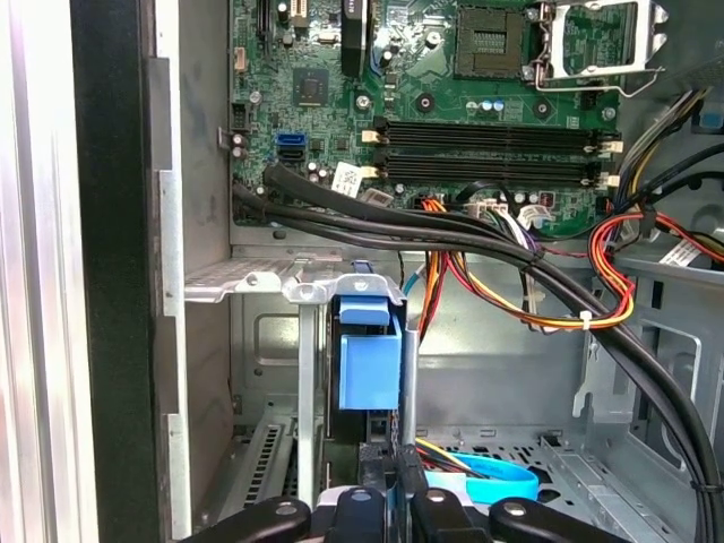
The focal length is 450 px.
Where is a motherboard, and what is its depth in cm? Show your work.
Location: (396, 102)
Edges: (231, 118), (615, 118)
Apparent size = 615 - 231 = 384 px
True size: about 24.1 cm
Depth = focal length * true size / apparent size = 450 * 24.1 / 384 = 28.2 cm
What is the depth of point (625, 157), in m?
0.29
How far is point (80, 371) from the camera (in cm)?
13.3
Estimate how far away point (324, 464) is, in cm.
16.4
